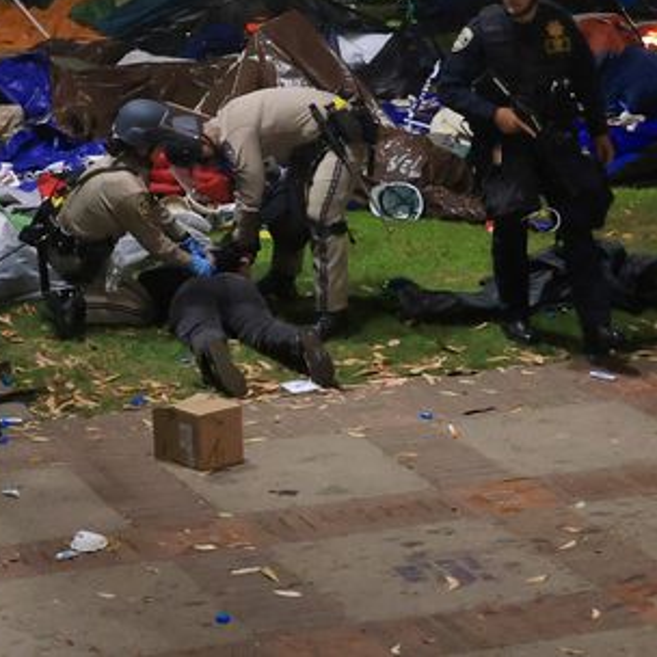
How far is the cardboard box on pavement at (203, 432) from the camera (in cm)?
870.3
